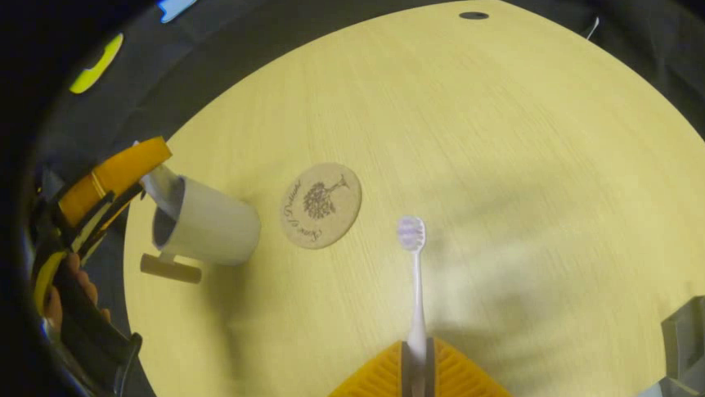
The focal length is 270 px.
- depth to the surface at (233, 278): 0.27 m
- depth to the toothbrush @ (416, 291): 0.14 m
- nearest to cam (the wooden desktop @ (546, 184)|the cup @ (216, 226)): The wooden desktop
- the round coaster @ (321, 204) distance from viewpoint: 0.25 m
